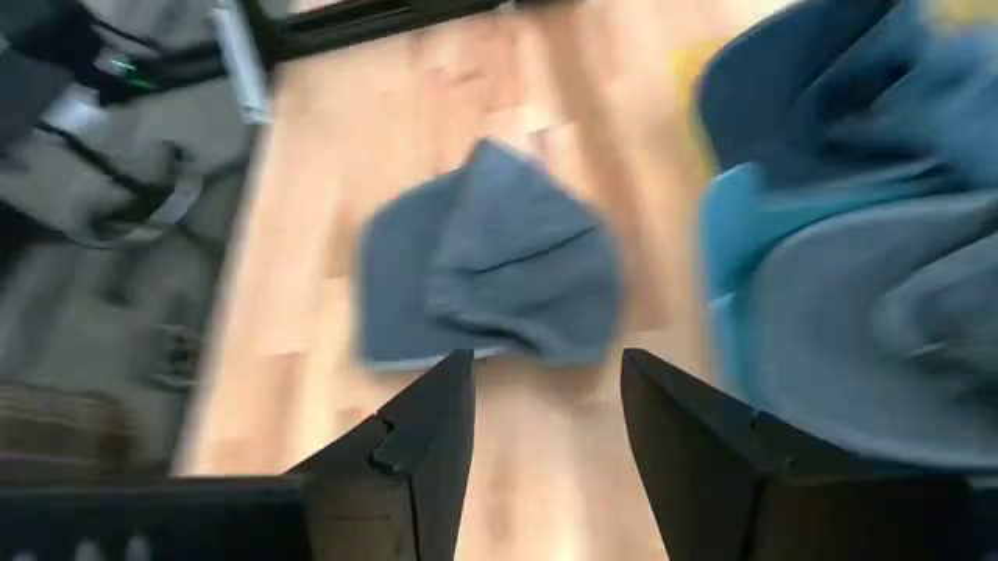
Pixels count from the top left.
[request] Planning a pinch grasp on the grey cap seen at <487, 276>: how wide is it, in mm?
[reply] 221 mm
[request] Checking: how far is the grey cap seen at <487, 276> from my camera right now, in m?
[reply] 0.422 m
